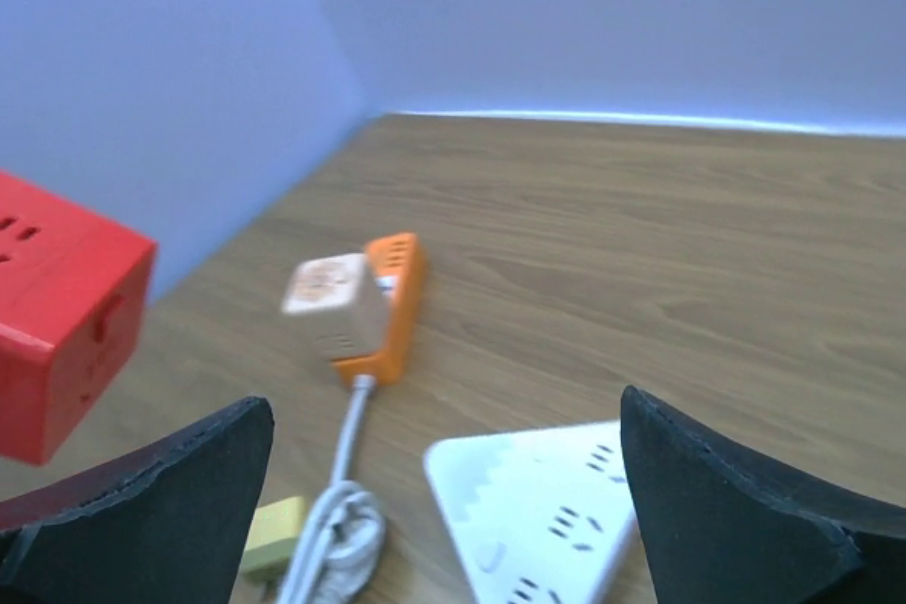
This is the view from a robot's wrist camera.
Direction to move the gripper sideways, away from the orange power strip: right.
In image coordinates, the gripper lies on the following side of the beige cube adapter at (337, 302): right.
